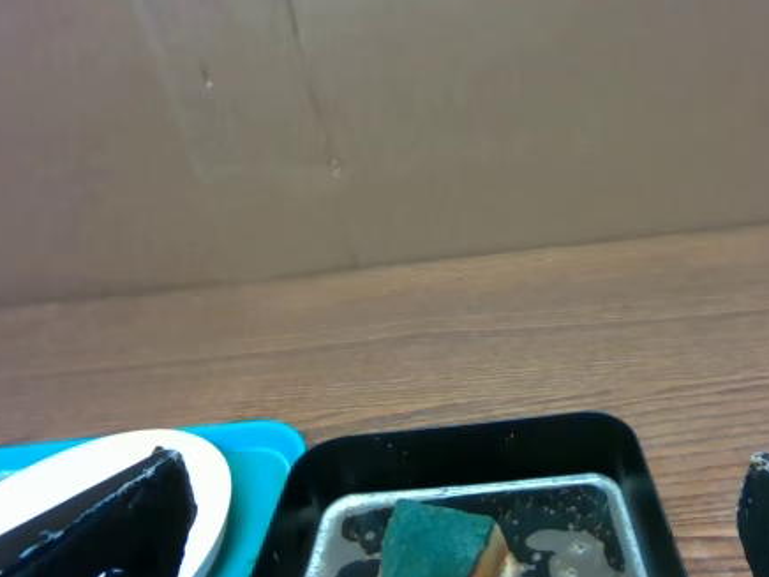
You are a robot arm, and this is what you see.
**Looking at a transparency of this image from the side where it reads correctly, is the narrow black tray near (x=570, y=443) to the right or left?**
right

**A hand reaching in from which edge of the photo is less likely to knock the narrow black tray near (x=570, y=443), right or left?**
left

